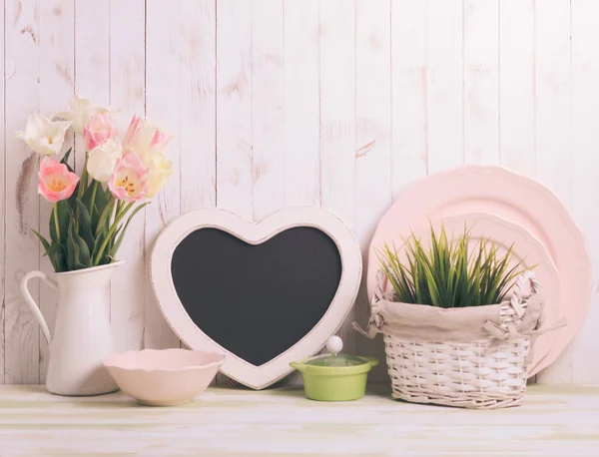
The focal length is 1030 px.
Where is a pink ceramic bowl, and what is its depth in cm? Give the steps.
Location: (164, 374)
Endpoints: (110, 374), (217, 372)
Apparent span = √((217 − 110)² + (374 − 372)²) = 107 px
Real span ≈ 13.7 cm
Distance from the camera = focal length × real span / apparent span = 1030 × 13.7 / 107 = 131.9 cm
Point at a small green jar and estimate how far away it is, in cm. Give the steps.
Location: (334, 374)
Endpoints: (294, 367), (377, 363)
Apparent span = √((377 − 294)² + (367 − 363)²) = 83 px
Real span ≈ 11.1 cm
Distance from the camera = focal length × real span / apparent span = 1030 × 11.1 / 83 = 137.7 cm
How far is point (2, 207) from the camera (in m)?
1.48
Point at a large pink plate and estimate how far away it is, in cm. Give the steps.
Location: (513, 210)
Endpoints: (413, 184), (589, 283)
Apparent span = √((589 − 413)² + (283 − 184)²) = 202 px
Real span ≈ 28.7 cm
Distance from the camera = focal length × real span / apparent span = 1030 × 28.7 / 202 = 146.3 cm
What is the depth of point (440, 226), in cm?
142.5
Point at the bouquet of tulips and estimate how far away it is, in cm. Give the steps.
Location: (98, 181)
Endpoints: (78, 268), (108, 109)
Apparent span = √((108 − 78)² + (268 − 109)²) = 162 px
Real span ≈ 22.2 cm
Distance from the camera = focal length × real span / apparent span = 1030 × 22.2 / 162 = 141.1 cm
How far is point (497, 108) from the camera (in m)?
1.48
